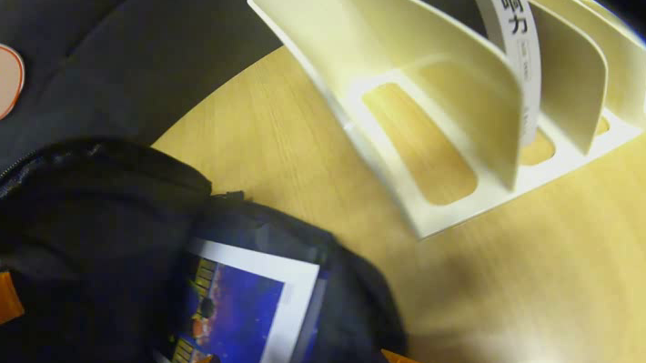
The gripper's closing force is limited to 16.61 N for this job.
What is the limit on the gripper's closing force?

The gripper's closing force is limited to 16.61 N.

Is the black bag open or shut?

Open

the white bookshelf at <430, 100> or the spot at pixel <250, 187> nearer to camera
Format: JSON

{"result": "white bookshelf at <430, 100>"}

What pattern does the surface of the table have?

Light wood grain

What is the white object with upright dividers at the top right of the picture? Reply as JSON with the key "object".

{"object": "desktop book rack"}

